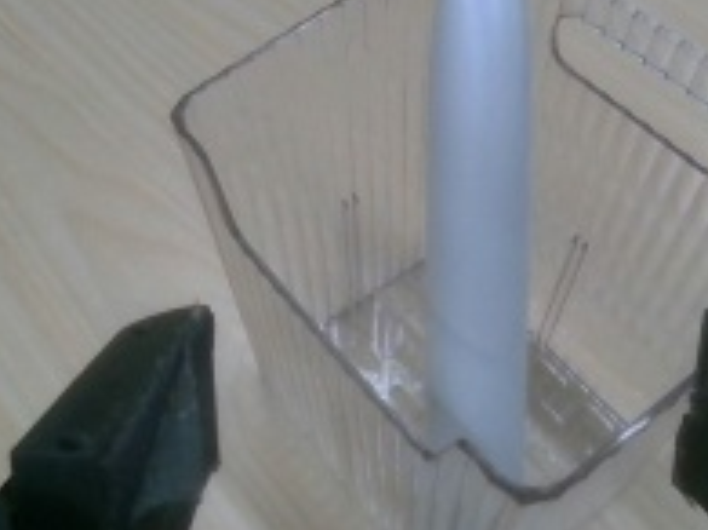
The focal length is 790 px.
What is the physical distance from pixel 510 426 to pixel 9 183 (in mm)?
206

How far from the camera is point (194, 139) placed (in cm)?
16.0

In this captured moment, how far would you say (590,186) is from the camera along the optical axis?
0.655 ft

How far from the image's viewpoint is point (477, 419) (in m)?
0.179

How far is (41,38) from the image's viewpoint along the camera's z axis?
335 mm

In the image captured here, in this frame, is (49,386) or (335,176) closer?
(335,176)

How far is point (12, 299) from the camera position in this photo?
26.2 centimetres

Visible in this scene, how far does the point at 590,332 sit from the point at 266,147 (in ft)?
0.368

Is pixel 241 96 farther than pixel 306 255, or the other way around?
pixel 306 255

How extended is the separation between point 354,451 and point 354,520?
41 millimetres

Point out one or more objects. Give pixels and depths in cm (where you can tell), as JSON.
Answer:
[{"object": "clear ribbed plastic bin", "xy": [640, 230]}, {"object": "white toothbrush", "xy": [477, 212], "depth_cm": 17.3}]

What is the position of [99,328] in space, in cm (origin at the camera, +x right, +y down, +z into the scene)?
(-8.2, 2.1, 25.6)

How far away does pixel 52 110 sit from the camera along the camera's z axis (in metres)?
0.311

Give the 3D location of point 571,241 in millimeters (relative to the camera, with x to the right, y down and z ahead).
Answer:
(60, -6, 216)

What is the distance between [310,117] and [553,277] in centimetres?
8.9

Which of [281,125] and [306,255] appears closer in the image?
[281,125]

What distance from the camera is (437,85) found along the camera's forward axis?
174 millimetres

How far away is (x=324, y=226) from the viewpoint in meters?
0.221
